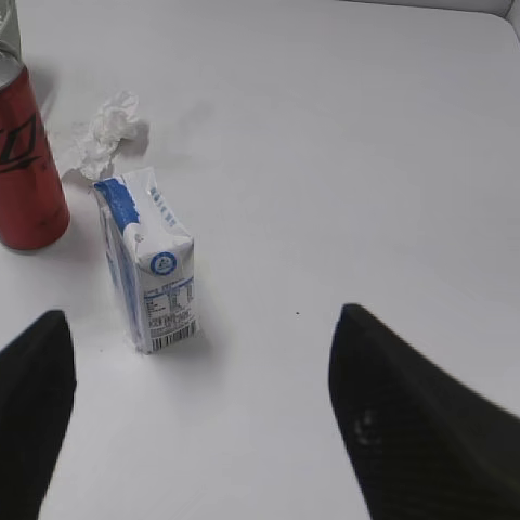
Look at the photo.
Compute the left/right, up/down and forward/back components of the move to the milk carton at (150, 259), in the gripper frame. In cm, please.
Left: 2.6 centimetres, down: 4.9 centimetres, forward: 14.5 centimetres.
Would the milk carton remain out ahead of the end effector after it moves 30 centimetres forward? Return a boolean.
False
